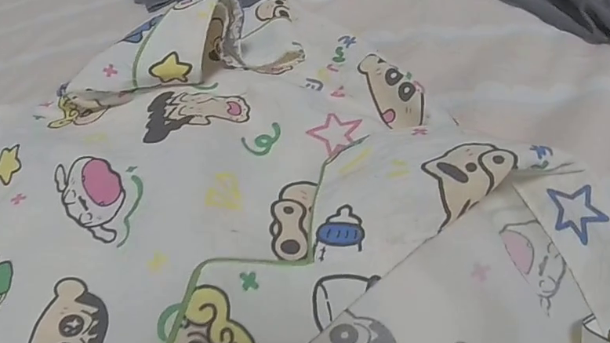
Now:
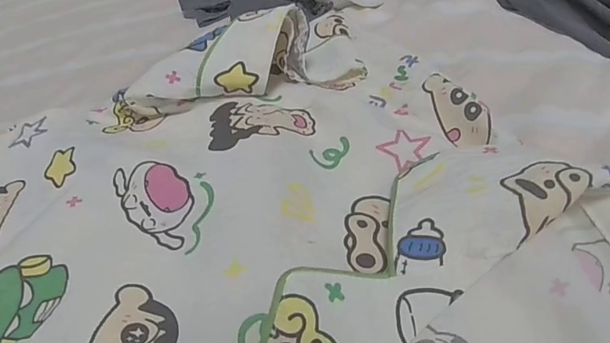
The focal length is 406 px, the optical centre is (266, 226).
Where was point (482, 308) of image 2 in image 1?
[401, 293]
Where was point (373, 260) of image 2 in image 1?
[298, 247]
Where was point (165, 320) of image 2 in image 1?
[98, 311]
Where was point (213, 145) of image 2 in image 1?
[148, 137]
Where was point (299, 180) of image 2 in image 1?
[226, 170]
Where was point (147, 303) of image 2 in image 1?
[83, 295]
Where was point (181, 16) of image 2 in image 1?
[131, 2]
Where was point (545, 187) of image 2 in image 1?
[466, 171]
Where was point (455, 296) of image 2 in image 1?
[373, 281]
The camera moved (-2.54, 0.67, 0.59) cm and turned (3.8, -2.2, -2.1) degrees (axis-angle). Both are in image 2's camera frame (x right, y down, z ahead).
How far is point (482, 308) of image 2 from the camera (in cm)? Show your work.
Match in image 1: (401, 293)
Lens distortion: too large to triangulate
Estimated depth ≈ 14.5 cm
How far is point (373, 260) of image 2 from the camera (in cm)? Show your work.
Match in image 1: (298, 247)
Lens distortion: small
Corrected for the turn = (298, 247) rotated by (-3.8, 2.2, 2.1) degrees = (313, 276)
Parallax in x = 313 − 373 = -60 px
Pixels from centre = 313 − 266 = 47 px
Depth = (focal length × move right − pixels from centre × move ahead) ÷ parallax = (406 × (-2.54) − 47 × 0.59) ÷ (-60) = (-1031.24 − 27.73) ÷ (-60) = -1058.97 ÷ (-60) = 17.6 cm
